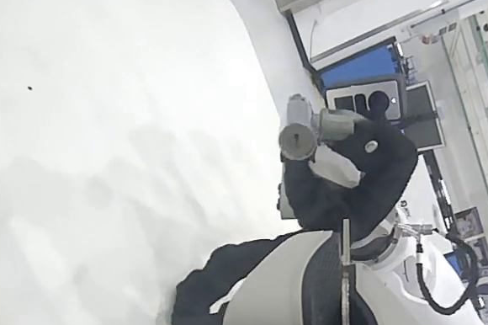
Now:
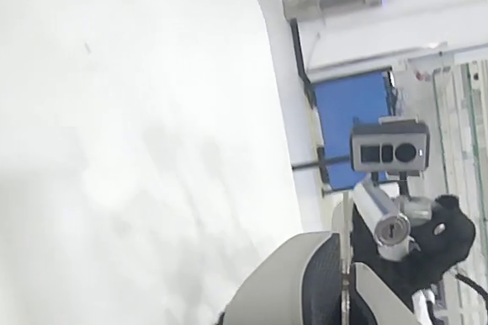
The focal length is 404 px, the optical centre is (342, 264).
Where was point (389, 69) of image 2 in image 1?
[394, 39]
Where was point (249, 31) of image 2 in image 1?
[224, 31]
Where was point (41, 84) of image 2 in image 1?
out of view
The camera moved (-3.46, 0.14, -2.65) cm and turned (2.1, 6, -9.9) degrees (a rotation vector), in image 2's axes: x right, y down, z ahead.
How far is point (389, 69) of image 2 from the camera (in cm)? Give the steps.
Match in image 1: (394, 39)
Lens distortion: small
Without the rotation = (394, 39) rotated by (-2.1, -6, 9.9) degrees = (386, 69)
Disparity in x = 386 − 389 = -3 px, too small to triangulate
Depth by eye ≈ 422.2 cm
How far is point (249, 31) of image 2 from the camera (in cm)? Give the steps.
Match in image 1: (224, 31)
Lens distortion: too large to triangulate
Depth by eye ≈ 62.7 cm
